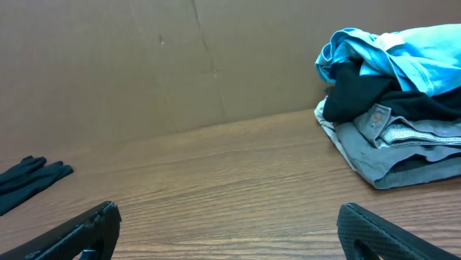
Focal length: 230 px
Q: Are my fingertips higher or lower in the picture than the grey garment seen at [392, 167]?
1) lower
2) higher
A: 1)
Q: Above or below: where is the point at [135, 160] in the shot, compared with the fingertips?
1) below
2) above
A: 2)
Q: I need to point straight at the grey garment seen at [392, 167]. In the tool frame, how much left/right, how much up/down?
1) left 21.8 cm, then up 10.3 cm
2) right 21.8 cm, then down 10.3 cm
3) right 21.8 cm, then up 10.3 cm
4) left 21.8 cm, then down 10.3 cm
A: 2)
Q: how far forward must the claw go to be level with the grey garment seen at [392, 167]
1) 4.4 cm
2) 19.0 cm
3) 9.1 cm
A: 2)
